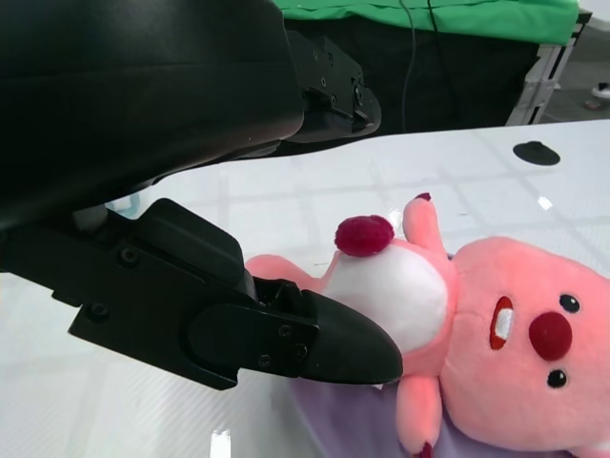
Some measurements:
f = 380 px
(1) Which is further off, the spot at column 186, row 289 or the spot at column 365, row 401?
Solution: The spot at column 365, row 401
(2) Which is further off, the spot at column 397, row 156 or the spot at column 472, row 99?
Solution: The spot at column 472, row 99
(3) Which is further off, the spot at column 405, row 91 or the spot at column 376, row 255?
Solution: The spot at column 405, row 91
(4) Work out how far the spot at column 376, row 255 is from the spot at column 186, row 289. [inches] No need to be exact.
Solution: 6 in
